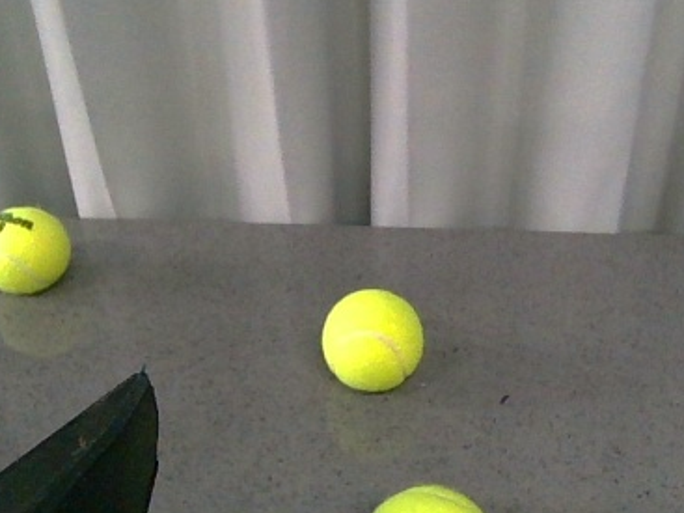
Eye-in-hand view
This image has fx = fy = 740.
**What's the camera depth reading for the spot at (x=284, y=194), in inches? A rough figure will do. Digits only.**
27

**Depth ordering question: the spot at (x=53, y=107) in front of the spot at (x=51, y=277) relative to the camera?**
no

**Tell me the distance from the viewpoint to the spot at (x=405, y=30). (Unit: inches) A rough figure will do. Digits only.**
23

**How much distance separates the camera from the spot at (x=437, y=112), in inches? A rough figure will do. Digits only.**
25

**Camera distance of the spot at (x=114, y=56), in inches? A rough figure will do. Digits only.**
25

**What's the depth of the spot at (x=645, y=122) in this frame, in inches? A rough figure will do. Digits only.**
25

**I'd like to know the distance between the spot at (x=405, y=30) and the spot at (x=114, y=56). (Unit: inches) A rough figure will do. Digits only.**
10

